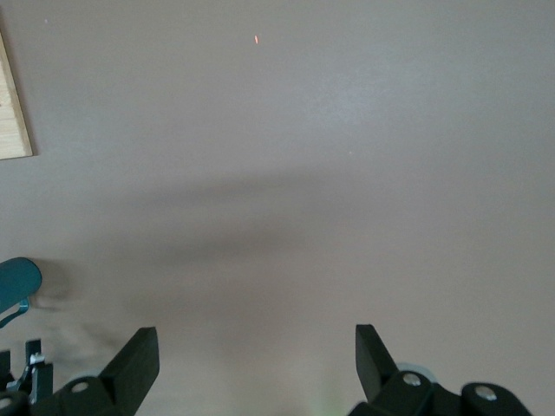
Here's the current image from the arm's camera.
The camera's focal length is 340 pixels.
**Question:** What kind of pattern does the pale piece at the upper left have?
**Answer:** Faint wood grain

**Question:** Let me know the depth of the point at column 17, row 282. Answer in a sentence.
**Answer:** The point at column 17, row 282 lies at roughly 58.2 centimeters from the camera.

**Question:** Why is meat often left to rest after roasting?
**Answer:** So it keeps its juices

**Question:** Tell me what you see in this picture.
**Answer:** A mostly bare grey surface with black gripper fingers at the bottom, a rounded teal object at the left edge and part of a pale wooden piece at the upper left.

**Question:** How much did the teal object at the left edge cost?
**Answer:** I can't tell its price from the photo.

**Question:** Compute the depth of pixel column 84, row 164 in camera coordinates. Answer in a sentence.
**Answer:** In camera coordinates, pixel column 84, row 164 has a depth of 57.8 centimeters.

